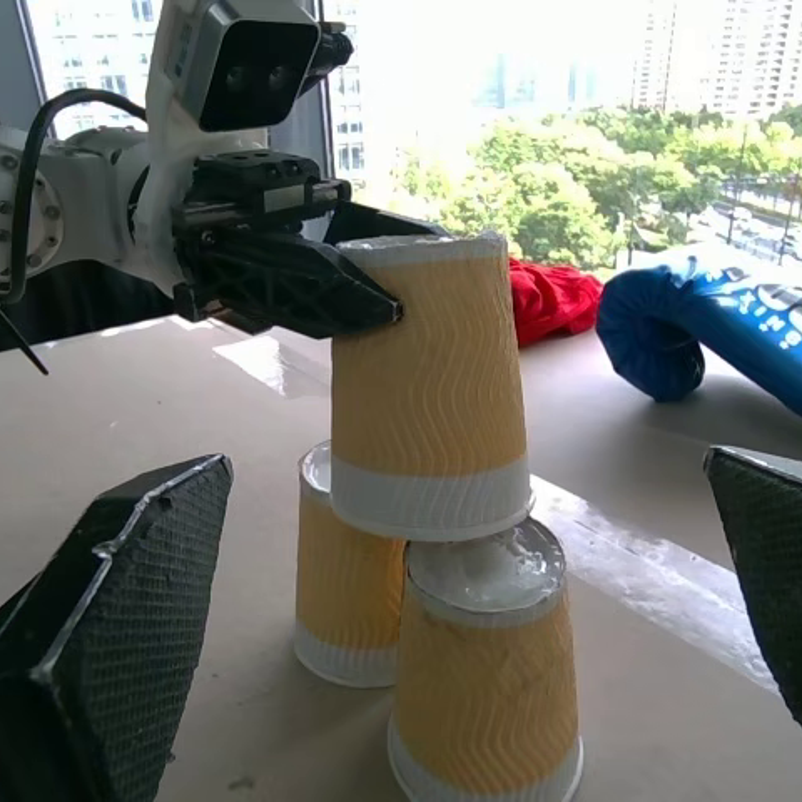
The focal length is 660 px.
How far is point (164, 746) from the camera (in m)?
0.076
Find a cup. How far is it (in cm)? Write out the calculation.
Location: (485, 727)
Opposite edges: (400, 660), (572, 660)
Size in pixels = 572 - 400 = 172 px
Real size: about 5.4 cm
Distance = focal length * real size / size in pixels = 660 * 5.4 / 172 = 20.7 cm
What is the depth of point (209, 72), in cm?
20.6
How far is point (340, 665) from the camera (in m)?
0.260
